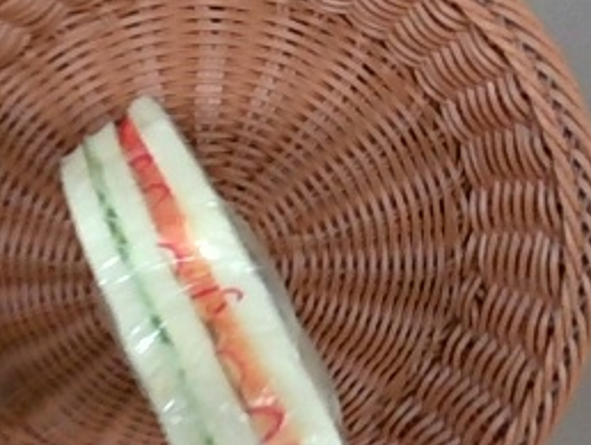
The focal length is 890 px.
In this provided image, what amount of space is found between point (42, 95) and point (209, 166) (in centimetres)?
7.2

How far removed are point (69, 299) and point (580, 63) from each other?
22.5 cm

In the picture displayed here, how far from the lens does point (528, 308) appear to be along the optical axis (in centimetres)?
35.6

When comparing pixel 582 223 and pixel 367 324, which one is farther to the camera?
pixel 367 324

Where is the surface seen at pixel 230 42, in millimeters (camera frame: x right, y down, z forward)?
(-26, -69, 346)

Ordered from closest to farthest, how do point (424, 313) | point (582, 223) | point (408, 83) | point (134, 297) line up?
point (134, 297)
point (582, 223)
point (408, 83)
point (424, 313)

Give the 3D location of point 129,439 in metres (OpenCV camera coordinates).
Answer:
(-0.074, 0.096, 0.385)

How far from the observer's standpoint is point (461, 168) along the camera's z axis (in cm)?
36.8

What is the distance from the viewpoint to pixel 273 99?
0.353 m

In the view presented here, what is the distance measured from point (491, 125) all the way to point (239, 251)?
112mm

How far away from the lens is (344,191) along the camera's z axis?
366 mm

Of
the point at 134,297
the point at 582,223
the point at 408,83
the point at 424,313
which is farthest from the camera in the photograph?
the point at 424,313

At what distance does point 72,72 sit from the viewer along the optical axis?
0.342 meters

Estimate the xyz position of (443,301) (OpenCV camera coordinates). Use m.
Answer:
(0.060, 0.033, 0.383)

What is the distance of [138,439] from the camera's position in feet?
1.262

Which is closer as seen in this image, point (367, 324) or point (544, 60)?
point (544, 60)

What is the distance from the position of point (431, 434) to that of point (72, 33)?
0.220 meters

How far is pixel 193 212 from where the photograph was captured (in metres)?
0.302

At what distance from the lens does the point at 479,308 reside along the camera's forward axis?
377mm

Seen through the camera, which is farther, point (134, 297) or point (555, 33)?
point (555, 33)

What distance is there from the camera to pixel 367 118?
359 mm

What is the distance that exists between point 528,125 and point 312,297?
0.107 metres
